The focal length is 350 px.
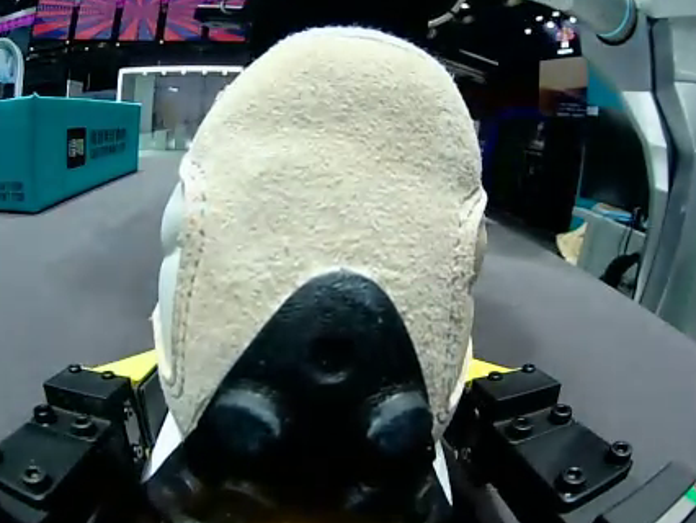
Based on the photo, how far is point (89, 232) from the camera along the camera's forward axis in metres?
0.262

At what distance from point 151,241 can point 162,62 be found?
17.848 ft

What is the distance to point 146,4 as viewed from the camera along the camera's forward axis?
3.425 metres

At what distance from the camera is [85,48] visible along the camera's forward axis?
334.2 cm

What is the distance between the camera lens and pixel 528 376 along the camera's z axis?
0.265ft

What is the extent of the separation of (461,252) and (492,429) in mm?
42

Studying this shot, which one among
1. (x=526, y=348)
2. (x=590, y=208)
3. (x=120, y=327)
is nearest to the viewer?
(x=120, y=327)

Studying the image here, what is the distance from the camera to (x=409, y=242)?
0.064 metres

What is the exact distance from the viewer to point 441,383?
0.217 ft

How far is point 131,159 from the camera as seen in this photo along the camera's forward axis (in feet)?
1.824

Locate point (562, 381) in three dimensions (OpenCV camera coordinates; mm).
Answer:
(116, 66, 151)

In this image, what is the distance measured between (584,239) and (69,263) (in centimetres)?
133.6

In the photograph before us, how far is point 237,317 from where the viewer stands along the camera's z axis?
0.058 meters

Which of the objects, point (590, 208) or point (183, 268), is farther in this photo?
point (590, 208)

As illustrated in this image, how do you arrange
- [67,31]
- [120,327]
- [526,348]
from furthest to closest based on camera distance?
[67,31], [526,348], [120,327]

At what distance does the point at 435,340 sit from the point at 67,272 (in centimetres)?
24.9

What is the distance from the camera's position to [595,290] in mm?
278

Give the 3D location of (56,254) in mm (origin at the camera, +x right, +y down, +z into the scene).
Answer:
(-235, 0, 207)

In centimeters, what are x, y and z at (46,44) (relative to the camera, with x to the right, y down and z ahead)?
(-459.6, -323.8, 294.8)

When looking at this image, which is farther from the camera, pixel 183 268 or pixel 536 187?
pixel 536 187

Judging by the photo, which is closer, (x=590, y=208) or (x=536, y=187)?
(x=590, y=208)

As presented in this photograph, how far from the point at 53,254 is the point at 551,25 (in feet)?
17.596

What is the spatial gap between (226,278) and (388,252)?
2.9cm
